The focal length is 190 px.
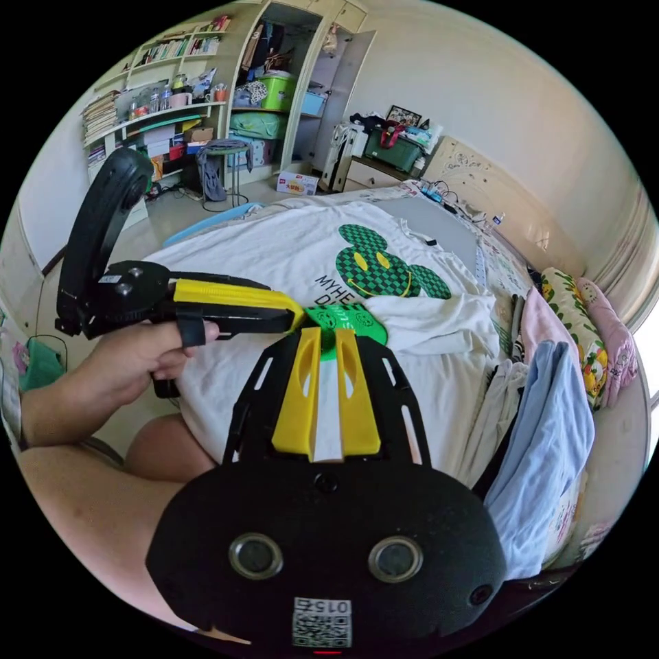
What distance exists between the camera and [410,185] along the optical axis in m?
1.406

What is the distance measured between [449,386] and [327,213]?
24.35 inches

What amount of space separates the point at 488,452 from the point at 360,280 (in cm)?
45.0

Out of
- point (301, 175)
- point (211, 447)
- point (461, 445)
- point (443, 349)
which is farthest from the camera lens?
point (301, 175)

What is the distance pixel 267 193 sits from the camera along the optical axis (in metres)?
1.861

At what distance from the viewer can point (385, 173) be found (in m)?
1.544

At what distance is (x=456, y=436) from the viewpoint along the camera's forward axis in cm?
27.1

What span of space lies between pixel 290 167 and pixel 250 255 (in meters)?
2.955

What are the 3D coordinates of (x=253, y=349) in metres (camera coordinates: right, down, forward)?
(-0.114, 0.018, 0.271)

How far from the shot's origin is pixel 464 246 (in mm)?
842

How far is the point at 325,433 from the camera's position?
235 mm

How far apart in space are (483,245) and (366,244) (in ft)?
4.092

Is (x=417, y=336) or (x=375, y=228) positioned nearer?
(x=417, y=336)

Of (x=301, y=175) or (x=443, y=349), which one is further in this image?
(x=301, y=175)

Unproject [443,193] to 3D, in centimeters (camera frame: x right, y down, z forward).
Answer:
(110.6, -140.9, 142.5)

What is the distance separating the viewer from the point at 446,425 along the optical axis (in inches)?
10.93

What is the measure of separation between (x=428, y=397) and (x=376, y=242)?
0.460 meters

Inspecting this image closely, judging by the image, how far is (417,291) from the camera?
0.443 meters

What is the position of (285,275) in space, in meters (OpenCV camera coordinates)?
(-0.091, -0.122, 0.371)

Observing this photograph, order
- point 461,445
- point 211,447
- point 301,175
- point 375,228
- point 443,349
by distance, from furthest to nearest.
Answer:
1. point 301,175
2. point 375,228
3. point 443,349
4. point 461,445
5. point 211,447

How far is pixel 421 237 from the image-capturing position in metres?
0.657

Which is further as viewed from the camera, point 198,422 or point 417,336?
point 417,336

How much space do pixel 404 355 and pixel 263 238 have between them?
41.3 centimetres
